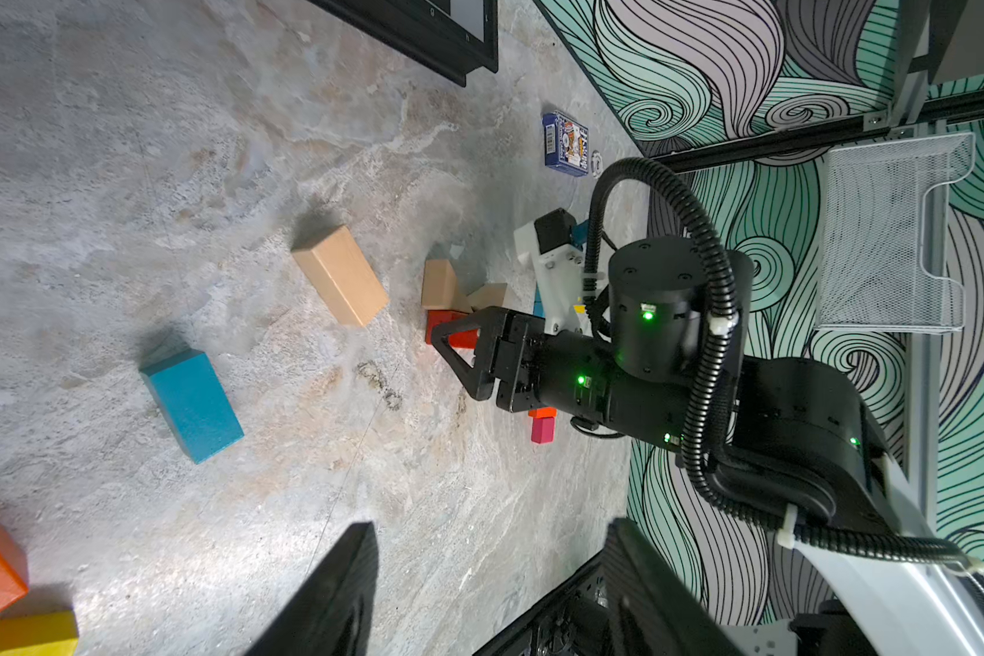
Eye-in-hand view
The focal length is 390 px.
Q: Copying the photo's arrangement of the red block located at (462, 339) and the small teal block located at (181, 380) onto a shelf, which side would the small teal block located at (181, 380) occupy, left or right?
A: Left
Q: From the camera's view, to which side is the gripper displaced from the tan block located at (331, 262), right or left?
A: Right
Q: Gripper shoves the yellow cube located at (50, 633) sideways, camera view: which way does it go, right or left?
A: Left
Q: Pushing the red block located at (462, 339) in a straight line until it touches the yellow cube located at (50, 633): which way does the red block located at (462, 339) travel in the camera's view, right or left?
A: Left
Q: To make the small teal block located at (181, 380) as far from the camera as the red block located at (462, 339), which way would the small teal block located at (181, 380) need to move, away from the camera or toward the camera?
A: Away from the camera
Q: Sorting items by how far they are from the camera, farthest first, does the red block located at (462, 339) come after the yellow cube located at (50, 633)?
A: No
